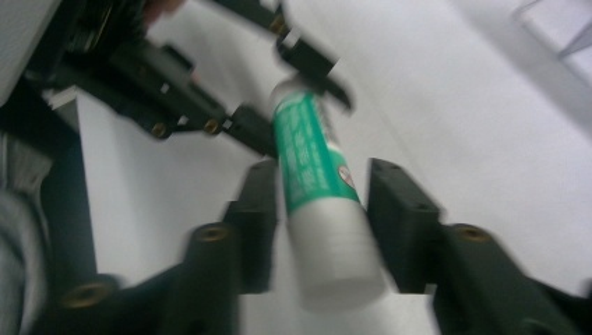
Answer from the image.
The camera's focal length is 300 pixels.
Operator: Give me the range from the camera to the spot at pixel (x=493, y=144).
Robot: 0.166 meters
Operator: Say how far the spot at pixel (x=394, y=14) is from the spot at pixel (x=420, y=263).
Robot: 0.193 meters
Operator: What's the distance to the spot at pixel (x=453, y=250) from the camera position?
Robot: 0.063 meters
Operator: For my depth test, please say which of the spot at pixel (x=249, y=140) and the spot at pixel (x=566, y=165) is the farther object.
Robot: the spot at pixel (x=566, y=165)
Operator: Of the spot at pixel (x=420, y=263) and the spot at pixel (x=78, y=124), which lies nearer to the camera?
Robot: the spot at pixel (x=420, y=263)
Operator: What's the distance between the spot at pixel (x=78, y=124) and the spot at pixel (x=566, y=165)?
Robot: 0.324 meters
